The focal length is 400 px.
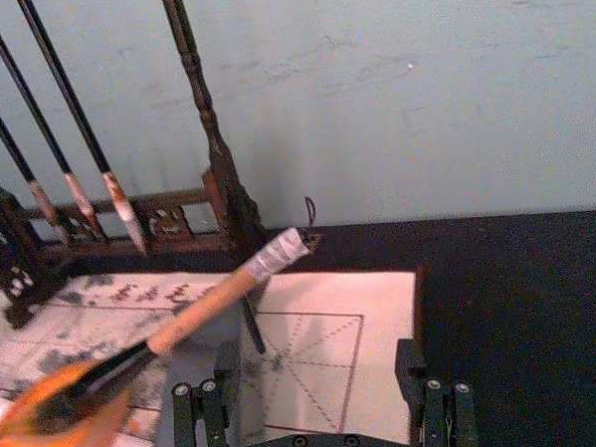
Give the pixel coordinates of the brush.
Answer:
(207, 305)

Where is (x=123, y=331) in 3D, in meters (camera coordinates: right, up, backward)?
(-0.158, -0.098, -0.356)

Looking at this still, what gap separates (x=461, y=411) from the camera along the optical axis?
0.12 meters

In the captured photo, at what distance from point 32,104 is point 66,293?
0.712ft

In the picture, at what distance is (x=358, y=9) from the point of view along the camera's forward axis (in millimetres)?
328

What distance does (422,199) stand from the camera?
1.319 feet

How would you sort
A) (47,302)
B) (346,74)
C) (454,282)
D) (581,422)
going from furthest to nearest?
(47,302) → (346,74) → (454,282) → (581,422)

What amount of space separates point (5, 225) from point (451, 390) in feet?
1.40

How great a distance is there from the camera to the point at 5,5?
40.9cm

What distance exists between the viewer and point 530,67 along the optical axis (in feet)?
1.04

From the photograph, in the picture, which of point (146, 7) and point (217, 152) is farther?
point (146, 7)

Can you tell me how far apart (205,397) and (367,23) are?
315mm

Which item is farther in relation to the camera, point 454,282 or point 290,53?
point 290,53

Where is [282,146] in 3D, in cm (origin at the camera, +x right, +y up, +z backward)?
(-1.6, 8.0, -41.2)

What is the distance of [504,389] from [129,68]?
1.424ft

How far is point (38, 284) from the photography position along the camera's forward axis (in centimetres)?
41.4

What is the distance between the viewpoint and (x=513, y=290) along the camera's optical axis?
0.976ft

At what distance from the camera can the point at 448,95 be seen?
0.34m
